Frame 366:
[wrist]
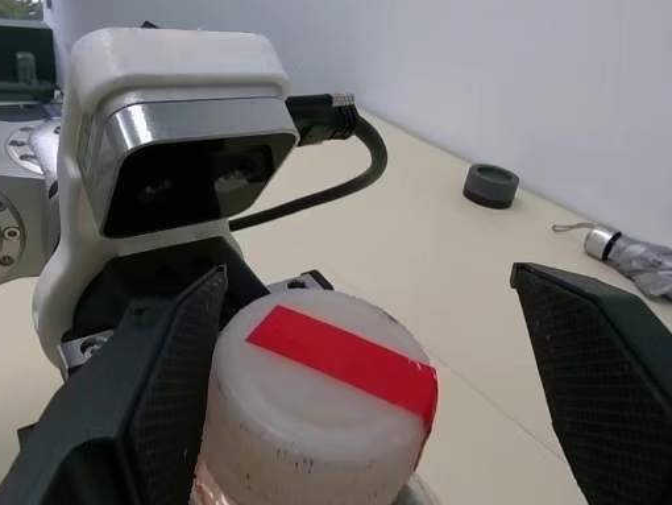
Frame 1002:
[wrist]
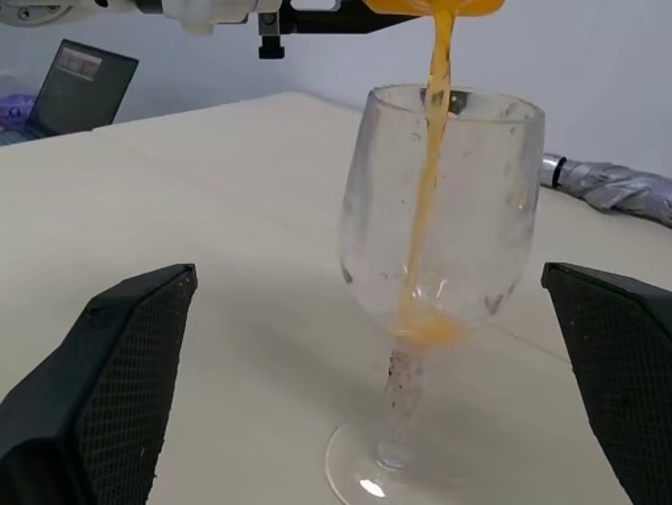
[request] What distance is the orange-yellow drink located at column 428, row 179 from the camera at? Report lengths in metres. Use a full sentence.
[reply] The depth of the orange-yellow drink located at column 428, row 179 is 0.161 m.
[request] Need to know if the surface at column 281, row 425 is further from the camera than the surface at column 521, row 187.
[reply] Yep.
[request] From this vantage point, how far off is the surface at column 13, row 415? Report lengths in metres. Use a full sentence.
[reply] By my estimate, the surface at column 13, row 415 is 0.058 m from the camera.
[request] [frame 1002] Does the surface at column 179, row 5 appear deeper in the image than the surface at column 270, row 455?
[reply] Nope.
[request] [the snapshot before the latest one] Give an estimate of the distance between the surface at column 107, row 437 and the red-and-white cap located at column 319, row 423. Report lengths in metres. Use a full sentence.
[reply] Taking depth into account, the surface at column 107, row 437 and the red-and-white cap located at column 319, row 423 are 0.038 m apart.
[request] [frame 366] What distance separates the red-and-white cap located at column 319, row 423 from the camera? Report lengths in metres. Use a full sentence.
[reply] By my estimate, the red-and-white cap located at column 319, row 423 is 0.087 m from the camera.
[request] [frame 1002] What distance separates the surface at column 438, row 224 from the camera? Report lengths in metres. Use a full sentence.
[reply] The camera sees the surface at column 438, row 224 at a depth of 0.167 m.
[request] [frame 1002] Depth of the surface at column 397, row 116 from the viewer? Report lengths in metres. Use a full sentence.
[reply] Measured from the camera, the surface at column 397, row 116 is 0.159 m away.
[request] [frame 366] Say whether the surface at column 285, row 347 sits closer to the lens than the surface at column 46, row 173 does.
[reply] Yep.
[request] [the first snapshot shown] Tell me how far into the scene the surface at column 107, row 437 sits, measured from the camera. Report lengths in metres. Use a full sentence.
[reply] The camera sees the surface at column 107, row 437 at a depth of 0.057 m.
